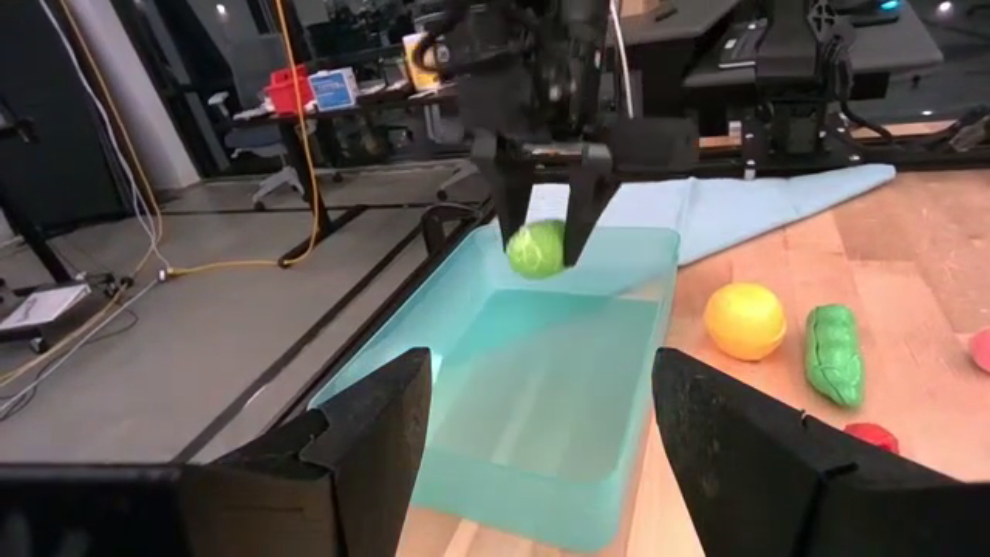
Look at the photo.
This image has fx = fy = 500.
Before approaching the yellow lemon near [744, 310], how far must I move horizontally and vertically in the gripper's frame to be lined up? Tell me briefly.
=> You'd move 157 mm right and 79 mm down.
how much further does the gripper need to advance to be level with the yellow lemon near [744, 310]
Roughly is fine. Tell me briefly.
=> About 220 mm along the axis.
